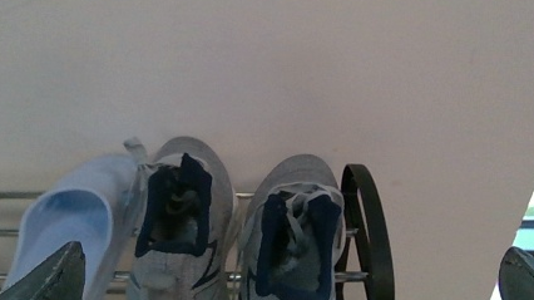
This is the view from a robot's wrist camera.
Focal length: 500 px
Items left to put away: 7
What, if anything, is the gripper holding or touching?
The gripper is not holding or touching anything.
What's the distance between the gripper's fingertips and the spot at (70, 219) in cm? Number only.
35
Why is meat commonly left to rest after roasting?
Resting allows the meat to retain more of its juices when it is carved.
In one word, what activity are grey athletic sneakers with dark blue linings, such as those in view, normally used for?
Walking
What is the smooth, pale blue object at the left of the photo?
It is a pale blue slip-on shoe.
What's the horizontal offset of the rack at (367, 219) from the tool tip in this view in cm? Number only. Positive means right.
8
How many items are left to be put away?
7 items.
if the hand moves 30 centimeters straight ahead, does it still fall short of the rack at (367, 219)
no
